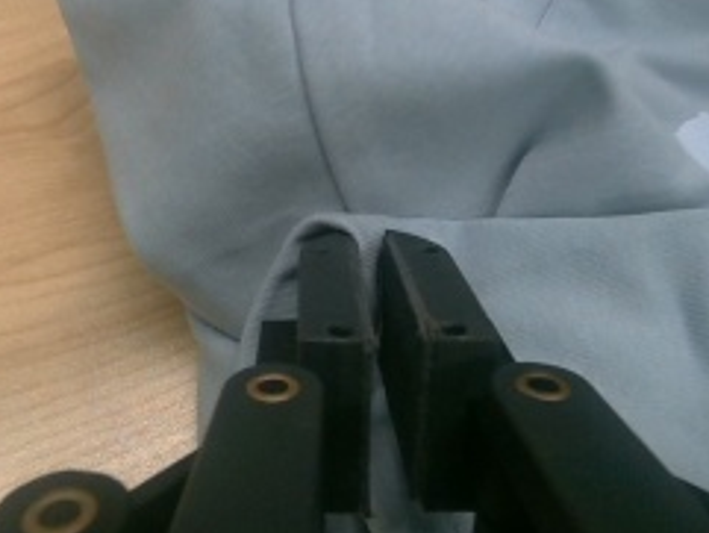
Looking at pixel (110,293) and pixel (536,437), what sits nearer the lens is pixel (536,437).
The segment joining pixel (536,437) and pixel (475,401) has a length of 1.3 cm.
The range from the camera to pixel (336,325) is 8.1 cm.
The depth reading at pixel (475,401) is 7.7 cm.
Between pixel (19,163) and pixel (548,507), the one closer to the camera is pixel (548,507).
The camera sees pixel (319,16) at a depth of 9.7 cm.
